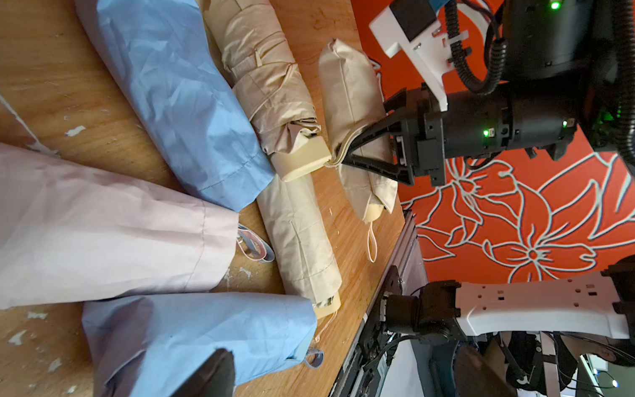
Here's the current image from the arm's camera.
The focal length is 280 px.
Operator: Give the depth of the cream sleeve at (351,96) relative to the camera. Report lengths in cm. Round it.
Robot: 26 cm
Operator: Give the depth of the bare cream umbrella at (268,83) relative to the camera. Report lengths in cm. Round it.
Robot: 27 cm
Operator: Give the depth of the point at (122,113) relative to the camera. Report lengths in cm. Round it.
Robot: 21 cm
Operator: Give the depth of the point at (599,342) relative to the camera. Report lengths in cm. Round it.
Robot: 32 cm
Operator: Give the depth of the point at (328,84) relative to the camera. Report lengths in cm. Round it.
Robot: 27 cm
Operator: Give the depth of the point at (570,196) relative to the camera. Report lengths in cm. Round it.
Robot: 56 cm
